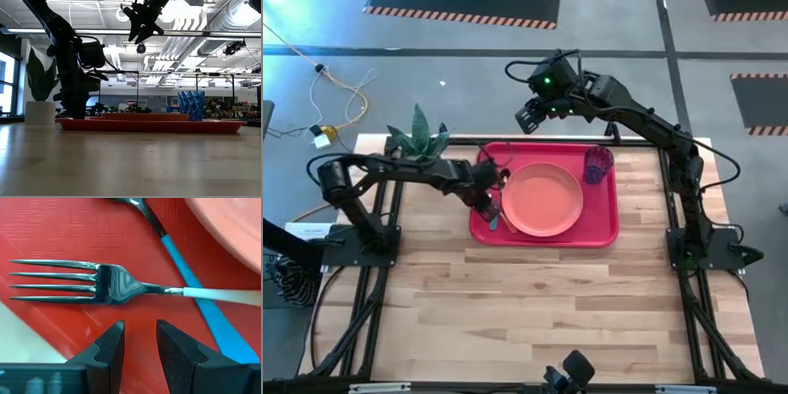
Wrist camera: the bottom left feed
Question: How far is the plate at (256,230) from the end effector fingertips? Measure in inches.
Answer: 3.9 in

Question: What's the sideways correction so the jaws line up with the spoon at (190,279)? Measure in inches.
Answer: right: 1.3 in

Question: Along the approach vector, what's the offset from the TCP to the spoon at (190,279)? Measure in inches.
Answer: 0.7 in

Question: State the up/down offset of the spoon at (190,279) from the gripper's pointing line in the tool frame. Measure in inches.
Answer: up: 1.0 in

